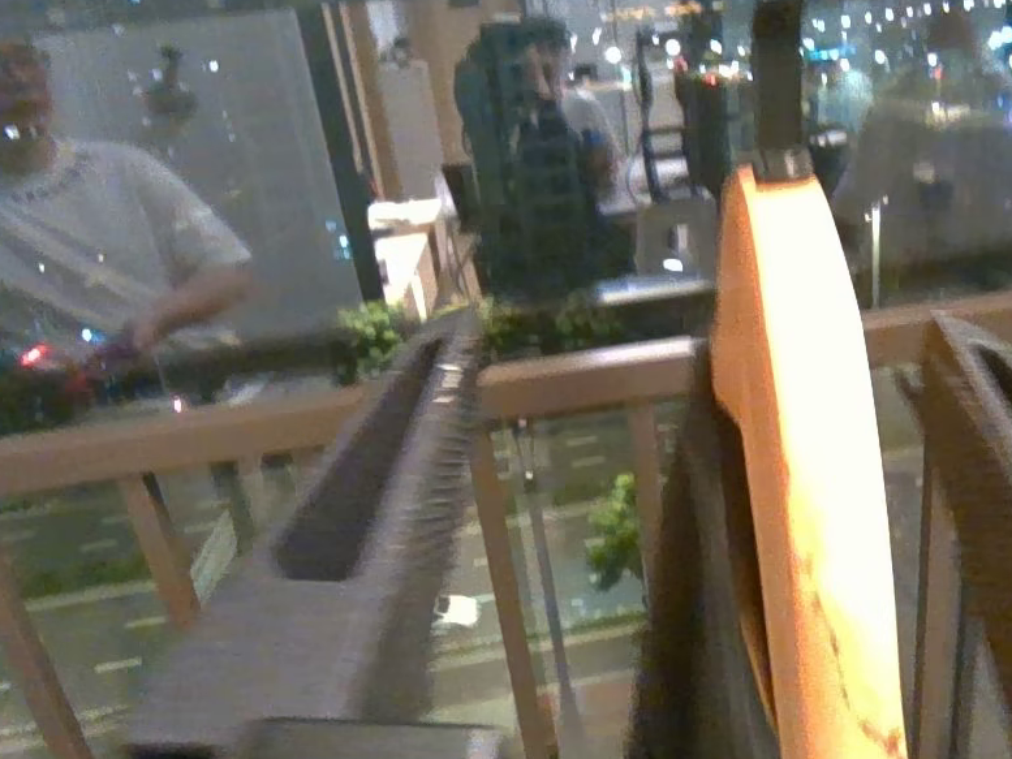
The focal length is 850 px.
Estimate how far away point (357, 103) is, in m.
0.617
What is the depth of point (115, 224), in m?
0.620
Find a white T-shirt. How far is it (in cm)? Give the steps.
Location: (57, 248)
Edges: (32, 176), (60, 348)
Size in pixels = sqrt((60 - 32)^2 + (348 - 176)^2) = 174 px
Actual size ≈ 12.9 cm
Depth = focal length * actual size / size in pixels = 850 * 12.9 / 174 = 63.0 cm
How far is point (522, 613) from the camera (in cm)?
71.4
